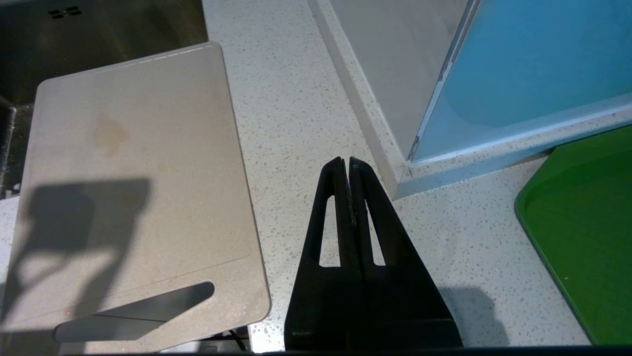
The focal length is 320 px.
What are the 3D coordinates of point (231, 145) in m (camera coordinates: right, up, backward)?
(-0.104, 0.039, -0.387)

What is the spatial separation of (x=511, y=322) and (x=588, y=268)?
93 mm

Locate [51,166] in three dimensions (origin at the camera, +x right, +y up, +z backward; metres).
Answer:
(-0.322, 0.013, -0.385)

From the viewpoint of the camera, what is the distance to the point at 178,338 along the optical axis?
11.61 inches

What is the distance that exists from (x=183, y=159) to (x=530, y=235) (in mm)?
384

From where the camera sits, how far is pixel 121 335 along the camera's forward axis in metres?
0.298

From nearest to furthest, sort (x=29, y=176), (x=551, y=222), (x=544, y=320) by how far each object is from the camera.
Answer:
1. (x=544, y=320)
2. (x=551, y=222)
3. (x=29, y=176)

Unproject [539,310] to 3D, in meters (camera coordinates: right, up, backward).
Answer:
(0.203, -0.121, -0.290)

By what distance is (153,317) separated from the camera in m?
0.304

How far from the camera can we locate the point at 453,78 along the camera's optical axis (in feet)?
0.700

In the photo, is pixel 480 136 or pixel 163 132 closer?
pixel 480 136

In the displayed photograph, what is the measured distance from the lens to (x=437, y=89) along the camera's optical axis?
0.729 ft

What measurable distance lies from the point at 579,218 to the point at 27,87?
0.982 metres

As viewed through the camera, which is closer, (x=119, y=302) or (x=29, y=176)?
(x=119, y=302)

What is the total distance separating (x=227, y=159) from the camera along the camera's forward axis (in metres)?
0.378

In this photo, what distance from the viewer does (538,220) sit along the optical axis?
1.066 feet

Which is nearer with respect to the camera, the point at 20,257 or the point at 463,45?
the point at 463,45

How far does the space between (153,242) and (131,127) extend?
0.161 metres

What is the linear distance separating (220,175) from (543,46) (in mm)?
316

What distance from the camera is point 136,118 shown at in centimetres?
41.1

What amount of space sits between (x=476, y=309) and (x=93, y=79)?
0.548 m

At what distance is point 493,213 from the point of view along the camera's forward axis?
332 millimetres

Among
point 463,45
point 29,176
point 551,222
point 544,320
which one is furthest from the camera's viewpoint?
point 29,176
